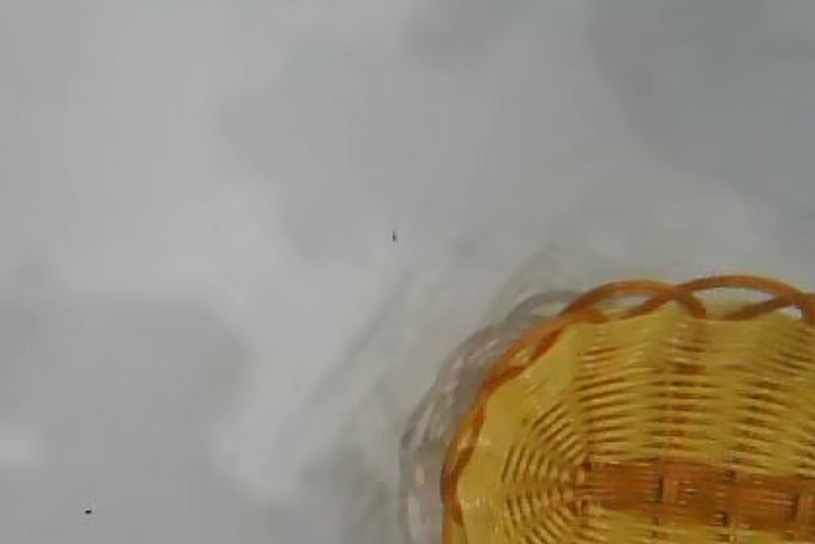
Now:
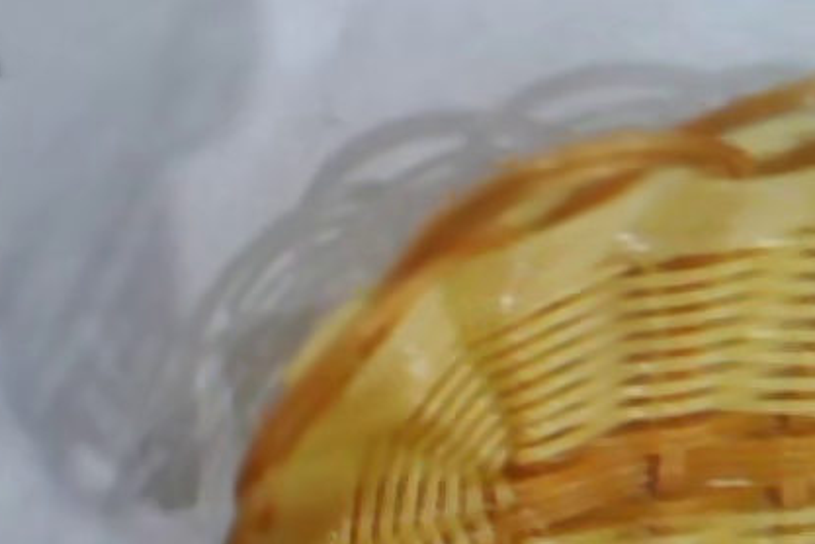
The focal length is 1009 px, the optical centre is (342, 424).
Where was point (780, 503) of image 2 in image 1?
[729, 524]
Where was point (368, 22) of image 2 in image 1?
[549, 250]
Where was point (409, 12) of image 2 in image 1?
[568, 249]
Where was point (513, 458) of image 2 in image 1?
[587, 459]
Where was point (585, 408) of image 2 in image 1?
[628, 441]
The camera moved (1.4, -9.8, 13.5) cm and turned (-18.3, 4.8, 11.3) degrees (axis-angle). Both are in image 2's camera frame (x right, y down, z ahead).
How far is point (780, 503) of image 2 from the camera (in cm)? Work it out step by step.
In image 1: (729, 524)
Lens distortion: small
With the camera's turn undone = (729, 524) rotated by (18.3, -4.8, -11.3) degrees = (625, 131)
Shift in y = 131 - 503 = -372 px
Pixels from centre = 131 - 424 = -293 px
Depth = (focal length × move down - pixels from centre × move ahead) / shift = (1009 × (-9.8) - (-293) × 13.5) / (-372) = (-9888.2 - (-3955.5)) / (-372) = -5932.7 / (-372) = 15.9 cm
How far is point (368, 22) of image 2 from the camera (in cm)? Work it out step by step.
In image 1: (549, 250)
Lens distortion: small
With the camera's turn undone = (549, 250) rotated by (18.3, -4.8, -11.3) degrees = (406, -142)
Shift in y = -142 - 22 = -164 px
Pixels from centre = -142 - 424 = -566 px
Depth = (focal length × move down - pixels from centre × move ahead) / shift = (1009 × (-9.8) - (-566) × 13.5) / (-164) = (-9888.2 - (-7641)) / (-164) = -2247.2 / (-164) = 13.7 cm
